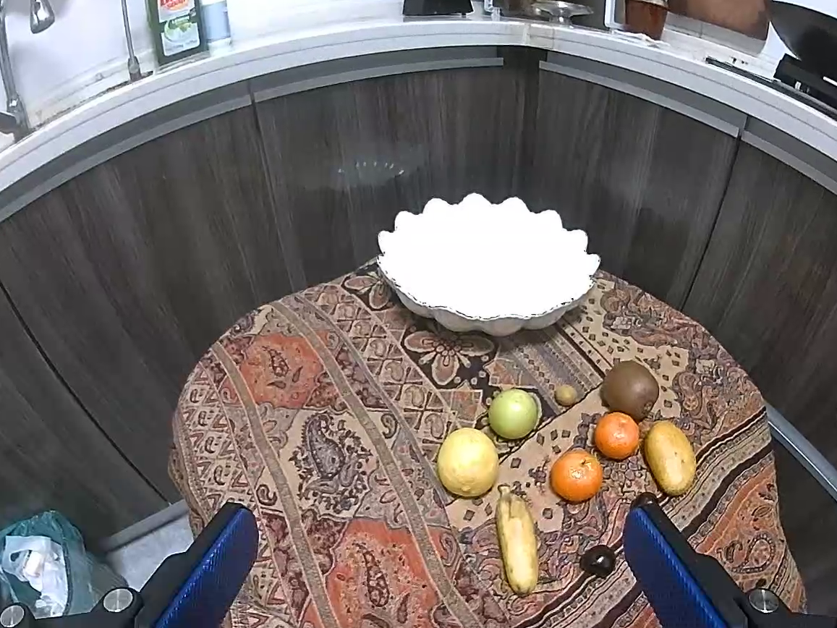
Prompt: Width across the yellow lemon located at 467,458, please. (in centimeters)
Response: around 5.2 cm

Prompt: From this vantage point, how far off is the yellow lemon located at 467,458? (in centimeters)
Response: around 36.9 cm

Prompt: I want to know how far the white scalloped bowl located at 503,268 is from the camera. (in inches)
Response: around 24.0 in

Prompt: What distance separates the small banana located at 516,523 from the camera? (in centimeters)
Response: around 35.2 cm

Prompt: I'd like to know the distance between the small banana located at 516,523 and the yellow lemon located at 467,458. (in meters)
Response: around 0.068 m

